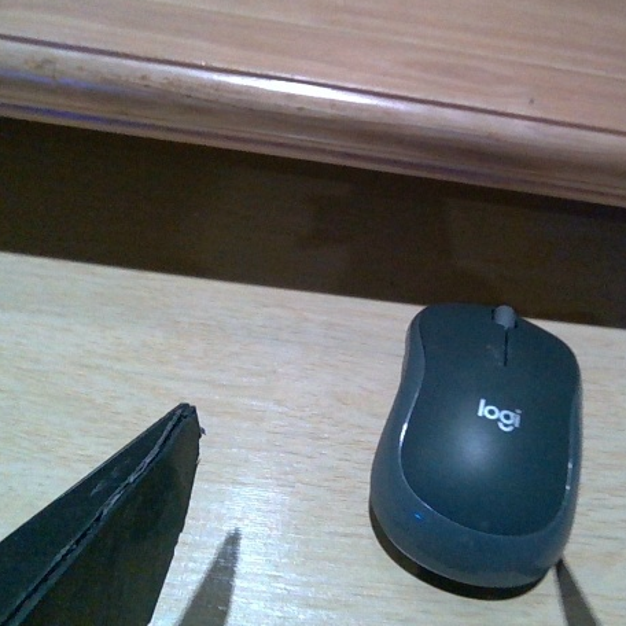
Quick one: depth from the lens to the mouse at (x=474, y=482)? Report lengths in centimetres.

It's about 13.5 centimetres away.

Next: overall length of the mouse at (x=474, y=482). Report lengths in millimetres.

82 millimetres, roughly.

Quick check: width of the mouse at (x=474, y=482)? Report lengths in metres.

It's about 0.054 metres across.

